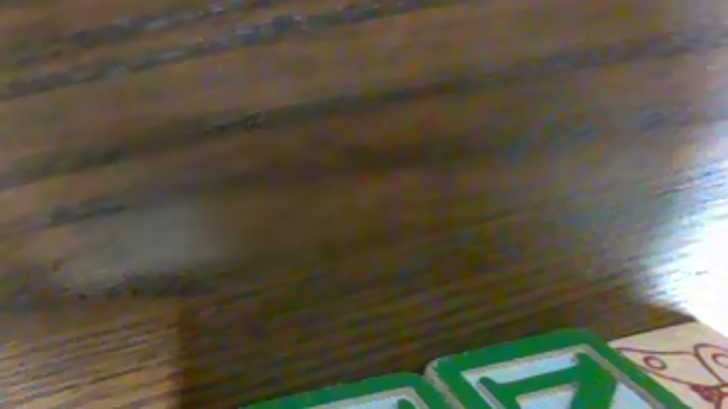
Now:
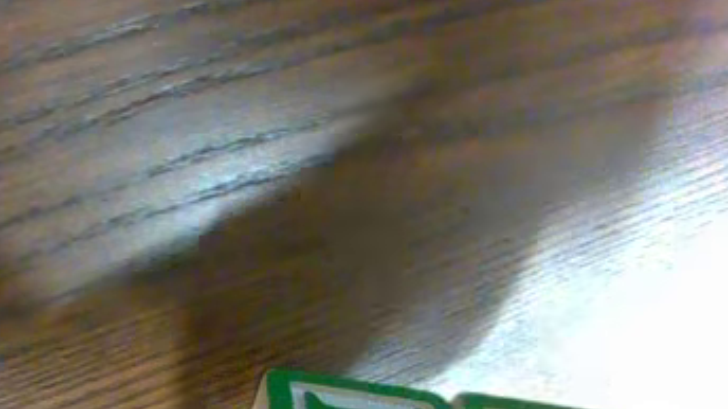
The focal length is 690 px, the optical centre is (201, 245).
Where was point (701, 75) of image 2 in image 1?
out of view
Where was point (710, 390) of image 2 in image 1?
out of view
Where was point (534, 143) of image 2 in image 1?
[499, 175]
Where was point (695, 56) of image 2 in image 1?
[726, 74]
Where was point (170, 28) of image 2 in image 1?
out of view
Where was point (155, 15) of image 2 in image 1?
out of view
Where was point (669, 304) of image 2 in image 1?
hidden
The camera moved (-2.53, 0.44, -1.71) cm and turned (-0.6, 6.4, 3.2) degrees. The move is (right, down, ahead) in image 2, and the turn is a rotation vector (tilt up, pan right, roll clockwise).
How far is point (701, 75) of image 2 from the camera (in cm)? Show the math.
In image 1: out of view, so can't triangulate
Estimated depth ≈ 11.9 cm
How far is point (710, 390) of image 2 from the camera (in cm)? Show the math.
In image 1: out of view, so can't triangulate
Estimated depth ≈ 19.4 cm
